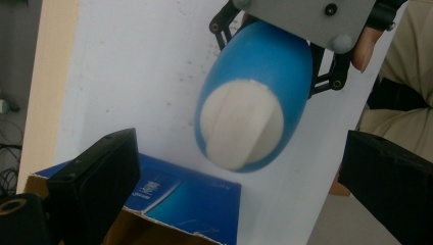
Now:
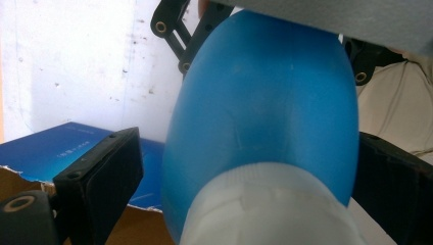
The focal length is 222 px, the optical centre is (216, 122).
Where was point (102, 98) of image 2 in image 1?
[146, 126]
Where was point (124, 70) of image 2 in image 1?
[168, 103]
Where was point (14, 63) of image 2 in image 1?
[75, 91]
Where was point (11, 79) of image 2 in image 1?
[70, 104]
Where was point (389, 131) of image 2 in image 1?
hidden
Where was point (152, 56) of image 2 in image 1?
[195, 92]
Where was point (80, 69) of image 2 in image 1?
[130, 100]
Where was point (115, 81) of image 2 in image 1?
[160, 111]
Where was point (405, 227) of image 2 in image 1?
on the gripper
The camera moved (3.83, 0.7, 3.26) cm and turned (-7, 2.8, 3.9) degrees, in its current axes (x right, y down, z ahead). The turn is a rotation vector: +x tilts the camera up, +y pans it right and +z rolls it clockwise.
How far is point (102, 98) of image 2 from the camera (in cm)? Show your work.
Same point in image 1: (146, 126)
Lens distortion: small
With the camera's turn undone = (146, 126) rotated by (7, -2.8, -3.9) degrees = (133, 104)
Parallax in x = 133 − 102 = 31 px
Pixels from centre = 133 − 216 = -83 px
Depth = (focal length × move right − pixels from centre × move ahead) ÷ parallax = (222 × 3.83 − (-83) × 3.26) ÷ 31 = (850.26 − (-270.58)) ÷ 31 = 1120.84 ÷ 31 = 36.2 cm
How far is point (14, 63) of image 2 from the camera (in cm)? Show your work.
Same point in image 1: (75, 91)
Lens distortion: small
With the camera's turn undone = (75, 91) rotated by (7, -2.8, -3.9) degrees = (53, 72)
Parallax in x = 53 − 14 = 39 px
Pixels from centre = 53 − 216 = -163 px
Depth = (focal length × move right − pixels from centre × move ahead) ÷ parallax = (222 × 3.83 − (-163) × 3.26) ÷ 39 = (850.26 − (-531.38)) ÷ 39 = 1381.64 ÷ 39 = 35.4 cm
